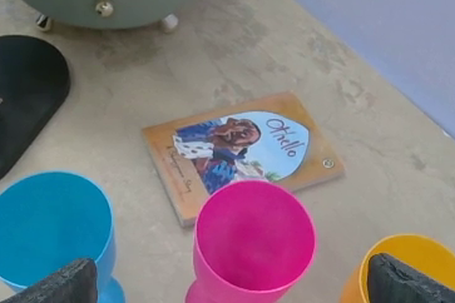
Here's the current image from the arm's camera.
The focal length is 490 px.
In a NumPy image array indexed as img[row, col] with row 0 at the top, is the row index of the pink plastic goblet seen at [255, 231] larger than that of the book seen at [268, 139]?
Answer:
yes
To line up the gripper with the book seen at [268, 139], which way, right or left, should the gripper be moved in the camera's view?
Answer:
right
If a flash went off at the camera, which object would its light reach first, the book seen at [268, 139] or the pink plastic goblet seen at [255, 231]?
Answer:
the pink plastic goblet
Assuming identical actual sizes, which would cover fewer pixels: the pink plastic goblet seen at [255, 231] or the book seen at [268, 139]?
Answer:
the book
